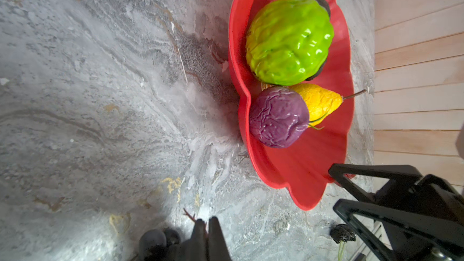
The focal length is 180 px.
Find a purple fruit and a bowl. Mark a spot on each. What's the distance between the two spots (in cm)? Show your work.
Purple fruit: at (278, 113), depth ~ 16.6 cm
Bowl: at (293, 168), depth ~ 21.6 cm
Offset across the image ~ 6.9 cm
Depth offset = 21.6 - 16.6 = 5.0 cm
Distance = sqrt(offset across the image**2 + depth offset**2) = sqrt(6.9**2 + 5.0**2) = 8.5 cm
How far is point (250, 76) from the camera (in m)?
0.20
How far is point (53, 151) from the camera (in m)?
0.11
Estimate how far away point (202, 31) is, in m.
0.17
